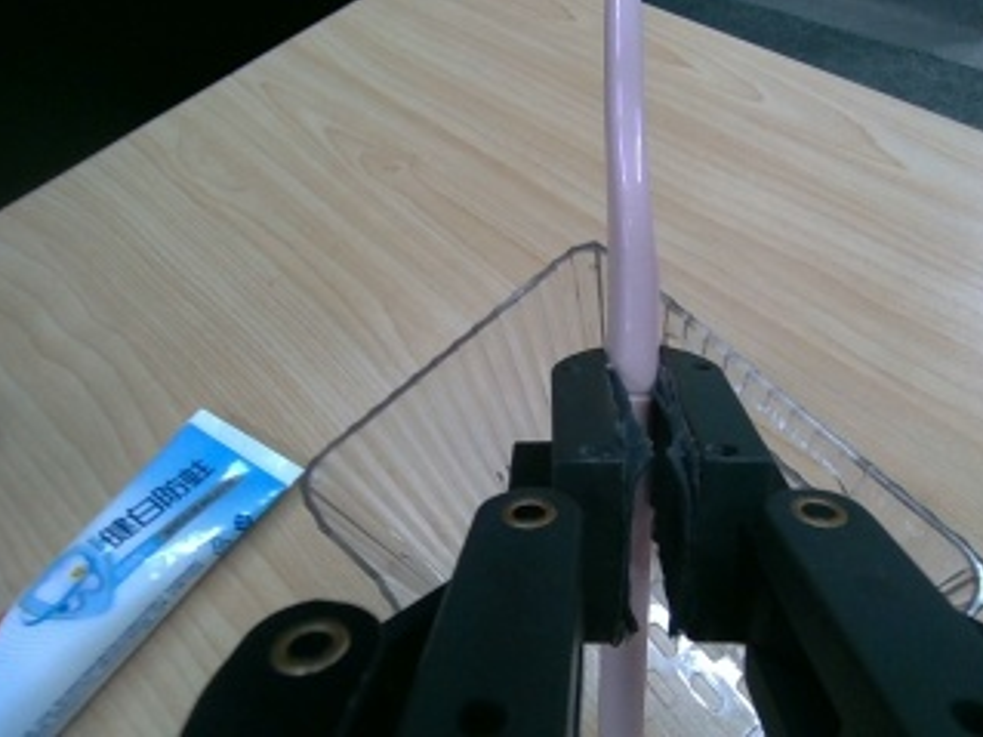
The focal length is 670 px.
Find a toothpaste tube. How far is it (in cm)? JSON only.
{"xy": [41, 661], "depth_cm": 21.0}
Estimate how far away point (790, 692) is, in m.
0.068
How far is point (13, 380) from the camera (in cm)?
31.2
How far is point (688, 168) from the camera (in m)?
0.338
